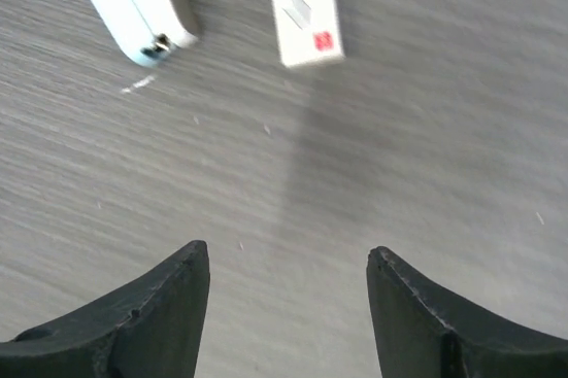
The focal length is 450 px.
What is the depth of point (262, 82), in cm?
24.8
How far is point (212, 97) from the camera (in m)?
0.254
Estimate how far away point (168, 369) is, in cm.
10.0
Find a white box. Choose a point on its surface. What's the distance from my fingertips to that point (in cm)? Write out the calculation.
Where the fingertips would meet: at (286, 255), depth ≈ 14.9 cm
White box: at (314, 40), depth ≈ 22.2 cm
Ahead = object depth - fingertip depth = 22.2 - 14.9 = 7.3 cm
Right of the fingertips ≈ 1.3 cm
Down from the fingertips ≈ -9.8 cm
Straight-line distance = √(ahead² + right² + down²) = √(7.3² + 1.3² + (-9.8)²) = 12.3 cm
